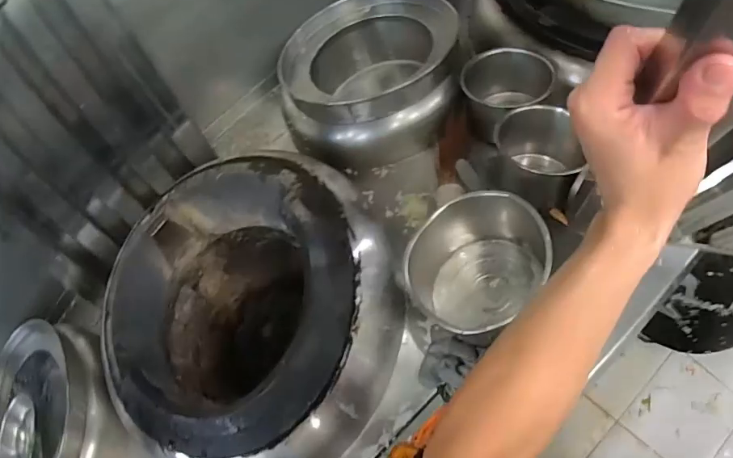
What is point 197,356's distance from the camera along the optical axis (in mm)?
917

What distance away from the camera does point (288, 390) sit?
0.626m

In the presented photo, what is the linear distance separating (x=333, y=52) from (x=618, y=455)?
50.61 inches

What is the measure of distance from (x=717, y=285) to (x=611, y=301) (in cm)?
131.3

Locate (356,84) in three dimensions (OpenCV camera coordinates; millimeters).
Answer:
(-38, -311, 1065)

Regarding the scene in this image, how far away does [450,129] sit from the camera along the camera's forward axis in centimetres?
84.4

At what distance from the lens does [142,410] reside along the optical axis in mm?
684

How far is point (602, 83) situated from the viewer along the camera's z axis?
223mm

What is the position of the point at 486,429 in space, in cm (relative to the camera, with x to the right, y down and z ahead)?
(7.3, 12.8, 29.5)

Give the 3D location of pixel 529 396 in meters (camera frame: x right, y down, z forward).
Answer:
(0.099, 0.104, 0.286)

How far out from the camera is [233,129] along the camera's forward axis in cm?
109.9

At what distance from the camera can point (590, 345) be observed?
0.898 feet

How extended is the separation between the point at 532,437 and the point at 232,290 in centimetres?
80.7

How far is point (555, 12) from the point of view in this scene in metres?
0.784

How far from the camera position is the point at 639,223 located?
0.237m
